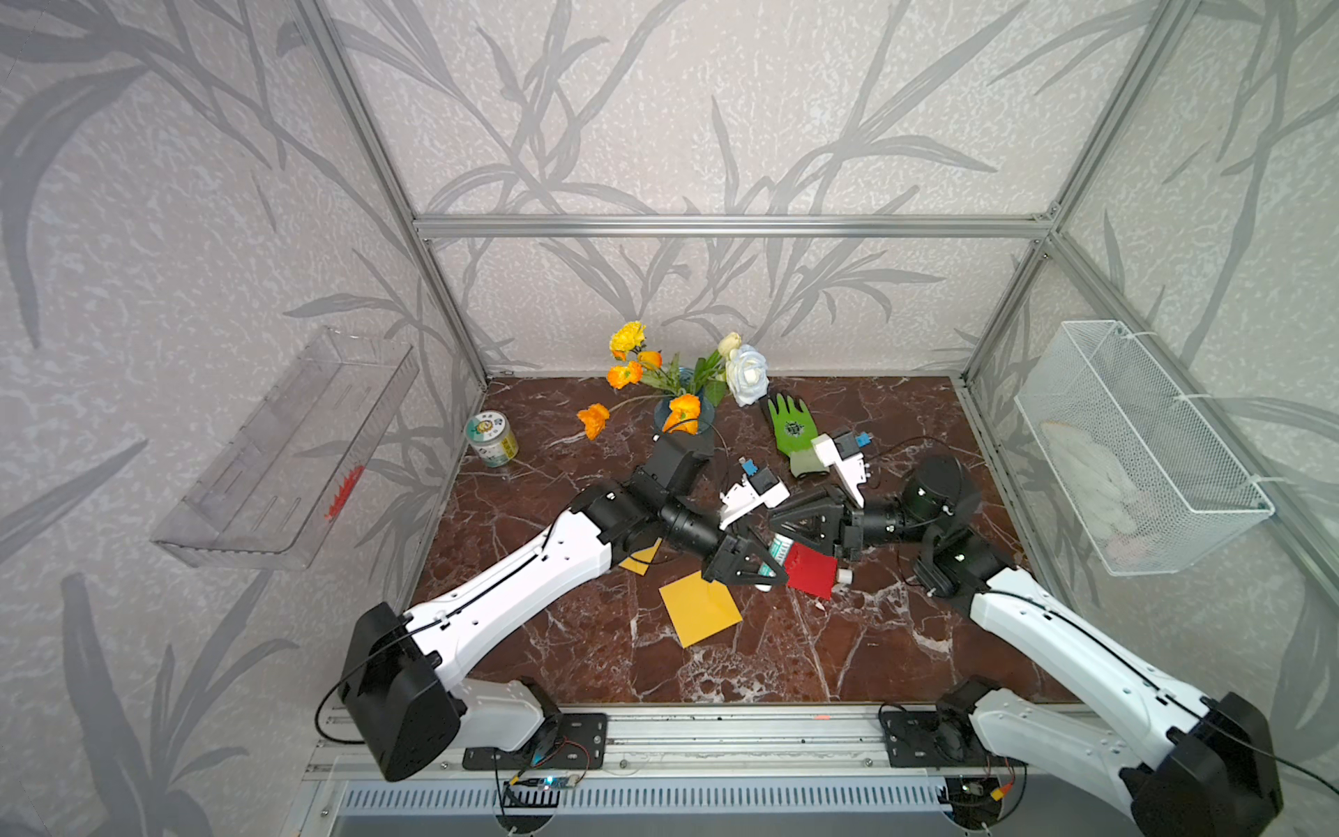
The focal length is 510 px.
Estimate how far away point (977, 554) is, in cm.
57.0
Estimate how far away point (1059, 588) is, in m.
0.945
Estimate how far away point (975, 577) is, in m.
0.547
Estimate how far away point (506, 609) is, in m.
0.452
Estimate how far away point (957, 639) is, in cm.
84.6
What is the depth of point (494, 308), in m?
1.126
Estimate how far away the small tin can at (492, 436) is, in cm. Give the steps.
Actual size ≈ 11.9 cm
Opposite edges: (475, 412), (510, 461)
Apparent size = sqrt((510 - 475)^2 + (461 - 412)^2) = 60 px
Depth = focal length * actual size / apparent size = 510 * 11.9 / 60 = 101.2 cm
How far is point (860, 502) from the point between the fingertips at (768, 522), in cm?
11.1
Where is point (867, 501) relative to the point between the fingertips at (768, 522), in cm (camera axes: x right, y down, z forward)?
11.2, -3.0, -2.6
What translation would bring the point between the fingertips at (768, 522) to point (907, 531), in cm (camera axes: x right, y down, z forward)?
15.9, 0.5, -2.6
